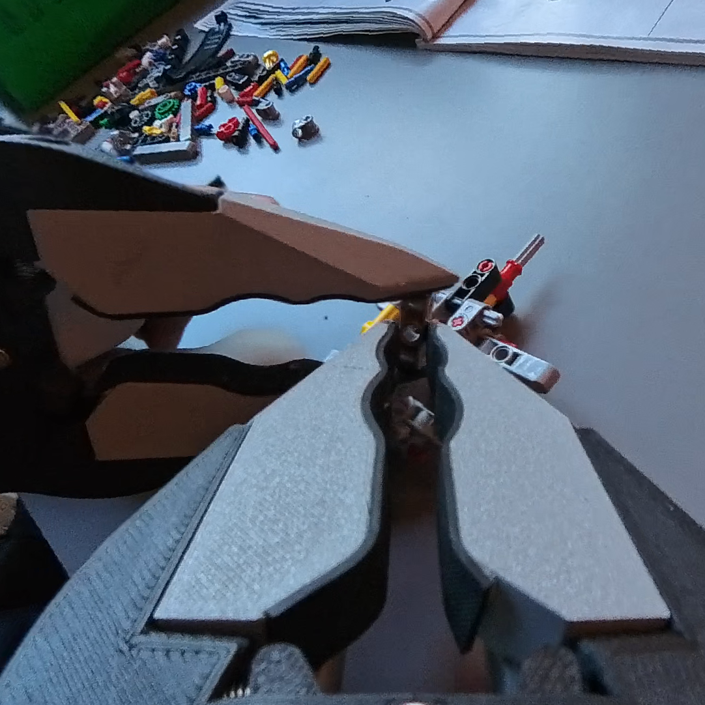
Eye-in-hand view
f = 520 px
How far apart, point to point, are the spot at pixel x=415, y=387 and the spot at pixel x=500, y=146 (cm)?
Answer: I get 14.5 cm.
If I'm looking through this camera, how far away is the spot at pixel x=66, y=131 (cm)?
Answer: The camera is 46.1 cm from the spot at pixel x=66, y=131.
What's the distance to the spot at pixel x=92, y=453 from the camera position (cm)?
Answer: About 15.4 cm from the camera.
Along the viewing direction, how far away is the spot at pixel x=415, y=387 (cm)?
Answer: Estimated at 17.6 cm.
Between the spot at pixel x=143, y=204 and the spot at pixel x=629, y=522, how far is it (cm)?
Answer: Roughly 11.7 cm.
What distance separates the spot at pixel x=143, y=204 from the camera (cm)?
Answer: I'd estimate 12.6 cm.
